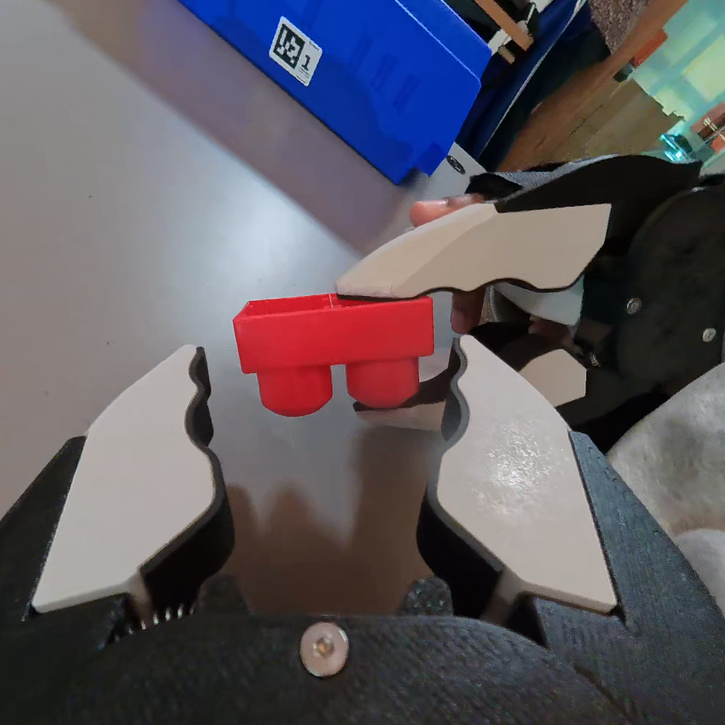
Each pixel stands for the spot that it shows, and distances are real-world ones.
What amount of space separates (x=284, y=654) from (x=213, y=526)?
0.089 feet

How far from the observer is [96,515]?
6.6 cm

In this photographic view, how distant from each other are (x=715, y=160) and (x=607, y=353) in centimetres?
406.4

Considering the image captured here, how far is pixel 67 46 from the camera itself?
228mm

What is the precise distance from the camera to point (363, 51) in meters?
0.322

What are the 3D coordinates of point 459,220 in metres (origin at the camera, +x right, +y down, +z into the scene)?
(0.029, -0.044, 0.132)

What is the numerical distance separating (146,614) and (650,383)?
0.193 meters

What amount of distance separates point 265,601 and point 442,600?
10.7 centimetres

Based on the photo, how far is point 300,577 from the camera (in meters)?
0.151

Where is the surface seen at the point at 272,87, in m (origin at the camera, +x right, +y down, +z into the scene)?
(-0.081, -0.237, 0.353)

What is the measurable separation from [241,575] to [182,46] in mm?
365

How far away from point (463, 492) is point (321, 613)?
0.107 m

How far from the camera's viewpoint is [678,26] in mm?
4203

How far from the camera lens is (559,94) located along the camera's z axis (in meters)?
2.372

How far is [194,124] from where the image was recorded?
261mm

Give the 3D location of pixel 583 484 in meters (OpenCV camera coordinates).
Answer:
(0.041, 0.023, 0.079)

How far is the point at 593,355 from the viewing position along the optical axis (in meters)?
0.169

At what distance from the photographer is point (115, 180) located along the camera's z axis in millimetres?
198
